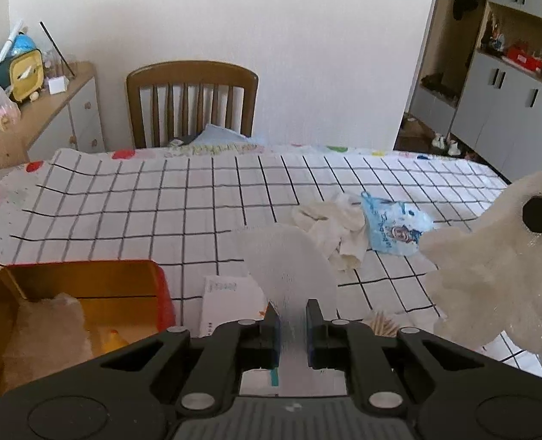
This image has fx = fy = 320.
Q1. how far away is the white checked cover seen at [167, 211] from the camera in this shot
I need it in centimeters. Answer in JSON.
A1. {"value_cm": 39.8}

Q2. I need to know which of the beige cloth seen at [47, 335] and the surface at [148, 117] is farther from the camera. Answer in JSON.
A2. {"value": "surface at [148, 117]"}

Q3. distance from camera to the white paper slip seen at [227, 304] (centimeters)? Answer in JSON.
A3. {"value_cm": 27.6}

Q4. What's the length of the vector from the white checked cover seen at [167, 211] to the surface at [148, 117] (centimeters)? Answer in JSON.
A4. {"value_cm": 80.6}

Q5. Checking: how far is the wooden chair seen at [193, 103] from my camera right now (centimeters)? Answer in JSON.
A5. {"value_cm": 105.3}

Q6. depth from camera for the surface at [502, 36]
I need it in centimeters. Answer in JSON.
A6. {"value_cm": 174.9}

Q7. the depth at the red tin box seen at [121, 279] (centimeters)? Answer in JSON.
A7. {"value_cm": 26.4}

